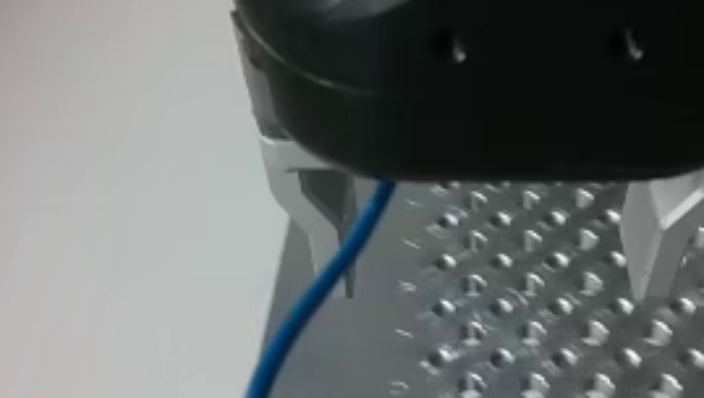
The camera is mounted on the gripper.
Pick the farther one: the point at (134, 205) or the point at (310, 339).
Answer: point at (134, 205)
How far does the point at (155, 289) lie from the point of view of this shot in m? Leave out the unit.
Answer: 0.318
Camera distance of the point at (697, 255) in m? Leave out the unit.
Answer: 0.266
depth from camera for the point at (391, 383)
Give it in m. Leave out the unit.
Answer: 0.254
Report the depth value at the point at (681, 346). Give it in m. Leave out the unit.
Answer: 0.243
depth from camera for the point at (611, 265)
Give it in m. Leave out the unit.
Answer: 0.270
